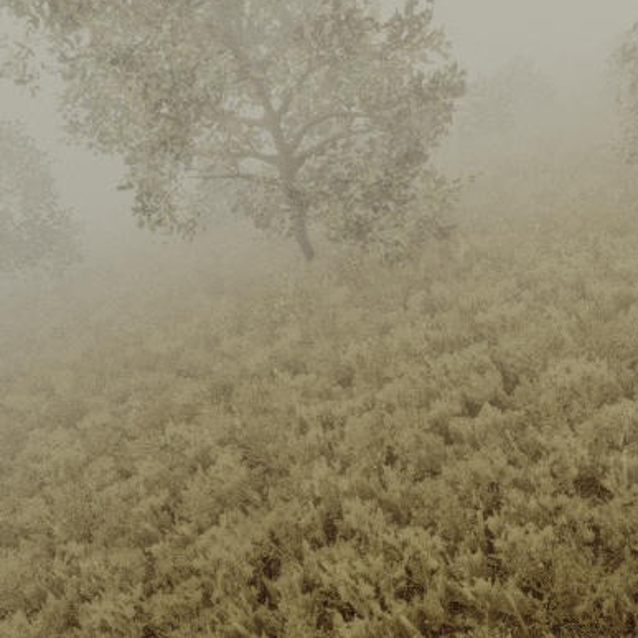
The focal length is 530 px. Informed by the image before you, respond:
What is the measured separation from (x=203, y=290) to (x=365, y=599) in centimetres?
1252

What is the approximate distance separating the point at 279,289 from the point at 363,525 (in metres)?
7.75

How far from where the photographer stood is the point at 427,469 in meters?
5.65

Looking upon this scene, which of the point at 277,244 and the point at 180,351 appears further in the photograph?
the point at 277,244

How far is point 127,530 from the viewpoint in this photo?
593cm

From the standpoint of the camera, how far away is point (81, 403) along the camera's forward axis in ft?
33.1

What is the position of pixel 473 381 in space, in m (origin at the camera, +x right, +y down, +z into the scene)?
(1.83, 0.74, 6.20)

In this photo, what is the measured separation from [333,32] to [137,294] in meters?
11.1

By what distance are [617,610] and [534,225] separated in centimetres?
870

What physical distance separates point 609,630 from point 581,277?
5300 mm

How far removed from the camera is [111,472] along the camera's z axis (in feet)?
23.7

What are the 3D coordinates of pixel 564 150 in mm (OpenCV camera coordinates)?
(7550, -5162, 16113)

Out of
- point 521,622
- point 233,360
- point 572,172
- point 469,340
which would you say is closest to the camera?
point 521,622

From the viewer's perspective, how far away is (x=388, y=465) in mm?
5431

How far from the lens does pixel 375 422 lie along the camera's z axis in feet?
20.8

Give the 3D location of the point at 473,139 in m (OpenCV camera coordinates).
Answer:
(7.32, -8.48, 24.85)

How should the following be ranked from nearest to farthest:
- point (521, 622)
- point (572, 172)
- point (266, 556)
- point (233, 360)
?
point (521, 622) → point (266, 556) → point (233, 360) → point (572, 172)

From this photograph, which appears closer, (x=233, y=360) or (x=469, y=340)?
(x=469, y=340)

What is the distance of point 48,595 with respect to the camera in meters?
5.46

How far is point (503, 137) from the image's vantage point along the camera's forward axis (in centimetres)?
2309

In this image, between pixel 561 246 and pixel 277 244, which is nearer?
pixel 561 246

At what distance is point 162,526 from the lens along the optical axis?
6.09 meters

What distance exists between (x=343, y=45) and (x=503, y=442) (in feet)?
23.9
